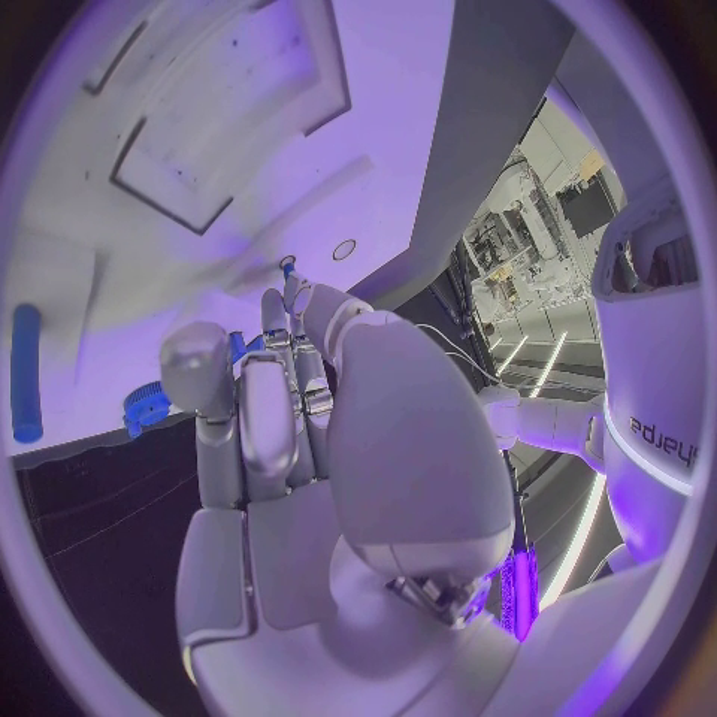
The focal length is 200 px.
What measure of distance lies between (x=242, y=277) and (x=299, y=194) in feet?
0.191

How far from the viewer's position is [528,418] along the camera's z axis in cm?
34.0

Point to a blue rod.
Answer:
[24, 372]

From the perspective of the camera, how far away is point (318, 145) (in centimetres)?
7.1

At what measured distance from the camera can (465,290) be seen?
616mm

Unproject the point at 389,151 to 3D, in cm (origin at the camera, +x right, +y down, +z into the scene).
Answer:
(2.3, -9.8, 9.5)

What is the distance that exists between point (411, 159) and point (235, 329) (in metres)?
0.179

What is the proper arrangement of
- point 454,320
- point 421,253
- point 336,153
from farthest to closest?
1. point 454,320
2. point 421,253
3. point 336,153

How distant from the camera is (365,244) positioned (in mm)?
181

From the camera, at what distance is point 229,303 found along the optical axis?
0.132 meters

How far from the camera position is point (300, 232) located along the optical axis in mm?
117

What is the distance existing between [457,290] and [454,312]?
7.7 centimetres

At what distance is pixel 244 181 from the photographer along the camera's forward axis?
0.055 meters

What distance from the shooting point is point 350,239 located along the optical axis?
15.8 cm

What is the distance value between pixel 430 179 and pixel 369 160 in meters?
0.082

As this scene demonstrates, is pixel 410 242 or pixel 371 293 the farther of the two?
pixel 371 293

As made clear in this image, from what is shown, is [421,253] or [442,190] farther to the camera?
[421,253]

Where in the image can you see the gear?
(145, 404)

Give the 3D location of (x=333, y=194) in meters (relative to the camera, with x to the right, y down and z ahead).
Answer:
(-0.010, -0.078, 0.105)
